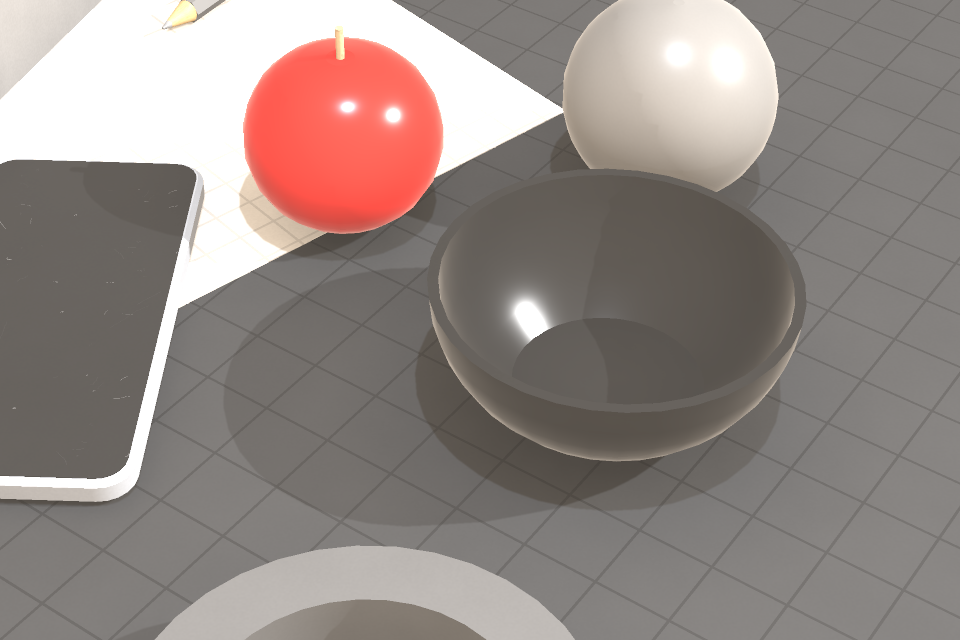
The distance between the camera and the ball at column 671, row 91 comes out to 54 cm.
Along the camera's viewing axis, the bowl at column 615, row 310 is 53 cm out.
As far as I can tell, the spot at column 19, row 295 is 53 cm from the camera.
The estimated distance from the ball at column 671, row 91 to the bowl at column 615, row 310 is 7 cm.
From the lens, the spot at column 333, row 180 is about 53 cm away.
